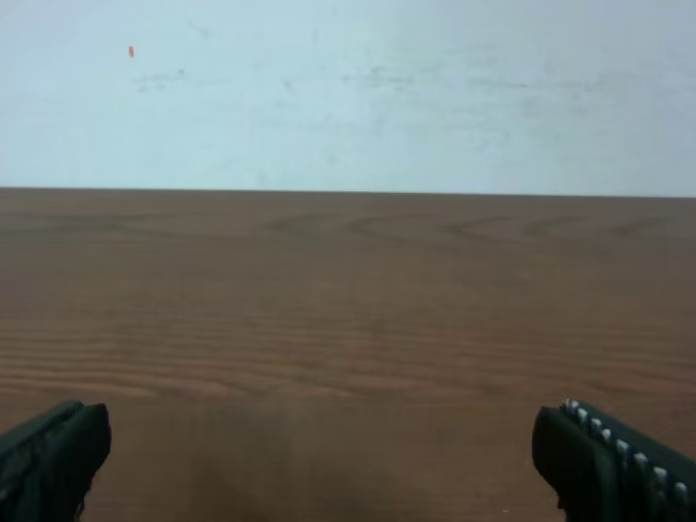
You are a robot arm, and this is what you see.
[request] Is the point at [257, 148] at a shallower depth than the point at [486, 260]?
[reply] no
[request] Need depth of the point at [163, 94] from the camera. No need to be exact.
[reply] 55 cm
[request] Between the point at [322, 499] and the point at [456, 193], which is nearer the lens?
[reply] the point at [322, 499]
